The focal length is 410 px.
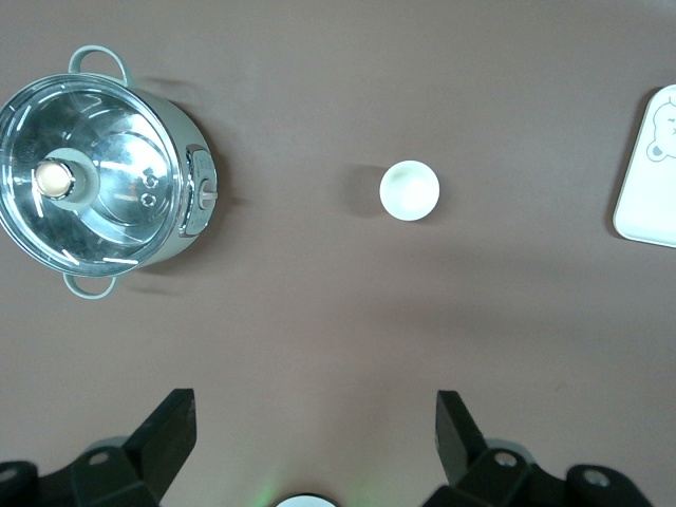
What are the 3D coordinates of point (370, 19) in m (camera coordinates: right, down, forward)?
(0.041, -0.336, 0.573)

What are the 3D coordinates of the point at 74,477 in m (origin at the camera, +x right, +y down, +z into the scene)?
(-0.067, 0.055, 0.101)

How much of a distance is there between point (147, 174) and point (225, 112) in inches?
5.79

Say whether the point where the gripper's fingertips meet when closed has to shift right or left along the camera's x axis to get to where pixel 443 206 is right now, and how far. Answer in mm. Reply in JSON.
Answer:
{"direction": "right", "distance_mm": 163}

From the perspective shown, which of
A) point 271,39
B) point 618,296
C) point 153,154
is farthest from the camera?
point 618,296

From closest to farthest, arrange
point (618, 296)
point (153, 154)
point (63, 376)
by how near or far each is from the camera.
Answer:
point (153, 154) → point (618, 296) → point (63, 376)

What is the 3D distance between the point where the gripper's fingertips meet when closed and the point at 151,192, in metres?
0.464

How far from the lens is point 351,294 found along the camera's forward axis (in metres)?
0.643

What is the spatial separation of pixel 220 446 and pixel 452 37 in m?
0.741

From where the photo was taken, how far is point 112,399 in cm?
68.7

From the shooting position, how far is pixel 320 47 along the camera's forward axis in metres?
0.582

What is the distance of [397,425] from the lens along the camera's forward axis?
67.9 centimetres

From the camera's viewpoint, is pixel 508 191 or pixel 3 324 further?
pixel 3 324

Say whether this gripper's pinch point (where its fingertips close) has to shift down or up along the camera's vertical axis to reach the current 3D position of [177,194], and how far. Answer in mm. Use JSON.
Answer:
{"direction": "up", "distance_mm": 139}

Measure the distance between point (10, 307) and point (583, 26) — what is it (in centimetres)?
97.3

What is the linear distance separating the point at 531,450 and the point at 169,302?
646mm

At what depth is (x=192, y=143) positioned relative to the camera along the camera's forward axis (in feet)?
1.738

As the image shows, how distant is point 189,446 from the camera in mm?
150

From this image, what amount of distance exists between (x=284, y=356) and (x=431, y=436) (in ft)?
0.918

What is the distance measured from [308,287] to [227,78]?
1.091ft

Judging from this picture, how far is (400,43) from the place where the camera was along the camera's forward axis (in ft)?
1.895

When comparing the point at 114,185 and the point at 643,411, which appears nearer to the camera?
the point at 114,185

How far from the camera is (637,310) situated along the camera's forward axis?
0.633 metres

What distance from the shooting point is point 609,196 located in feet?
1.983

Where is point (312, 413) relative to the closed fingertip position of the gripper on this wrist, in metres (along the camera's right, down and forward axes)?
(-0.038, 0.196, 0.516)

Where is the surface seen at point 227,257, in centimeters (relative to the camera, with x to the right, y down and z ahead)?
(-17.7, -0.1, 63.9)

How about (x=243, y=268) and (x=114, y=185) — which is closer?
(x=114, y=185)
